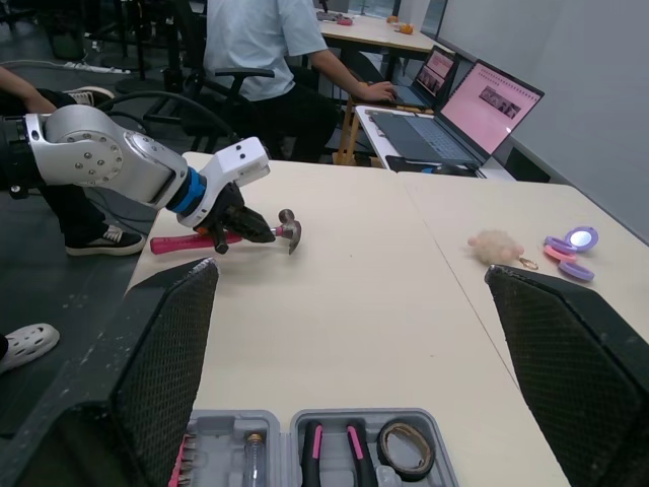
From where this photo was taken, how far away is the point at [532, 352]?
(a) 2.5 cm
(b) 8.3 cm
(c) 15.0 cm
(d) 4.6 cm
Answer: (b)
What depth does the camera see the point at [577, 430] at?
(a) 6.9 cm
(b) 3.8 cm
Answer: (a)
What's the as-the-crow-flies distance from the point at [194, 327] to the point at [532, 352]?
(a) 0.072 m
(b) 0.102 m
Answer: (a)
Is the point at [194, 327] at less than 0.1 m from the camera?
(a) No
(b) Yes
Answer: (b)
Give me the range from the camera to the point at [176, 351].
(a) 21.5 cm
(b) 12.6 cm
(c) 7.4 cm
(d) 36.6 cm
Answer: (c)
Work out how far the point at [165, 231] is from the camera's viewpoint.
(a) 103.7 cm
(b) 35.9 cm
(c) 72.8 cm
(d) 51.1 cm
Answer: (d)
